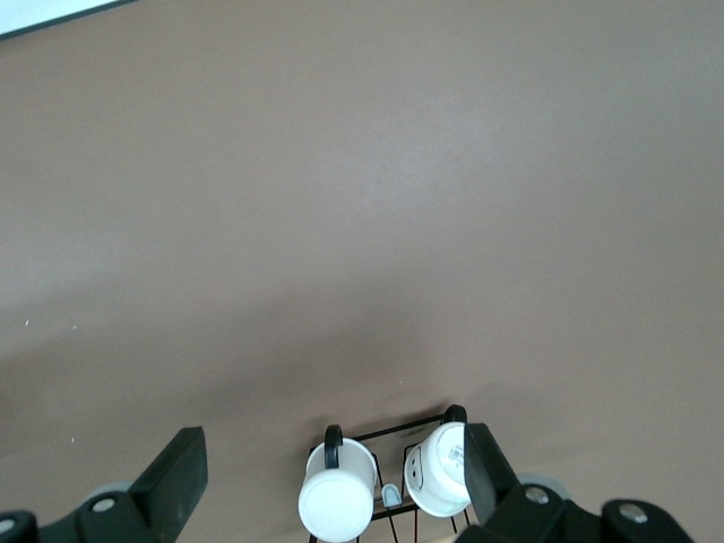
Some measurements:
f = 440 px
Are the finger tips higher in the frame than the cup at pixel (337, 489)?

Yes.

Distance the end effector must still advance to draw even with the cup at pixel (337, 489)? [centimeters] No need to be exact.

31 cm in the pointing direction.

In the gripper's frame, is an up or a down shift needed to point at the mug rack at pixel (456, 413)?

Move the gripper down.

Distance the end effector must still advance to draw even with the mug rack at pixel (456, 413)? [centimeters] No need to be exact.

39 cm in the pointing direction.

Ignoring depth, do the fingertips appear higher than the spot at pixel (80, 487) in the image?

Yes.

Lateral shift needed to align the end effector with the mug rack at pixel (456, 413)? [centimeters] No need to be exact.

Close to 13 cm to the right.

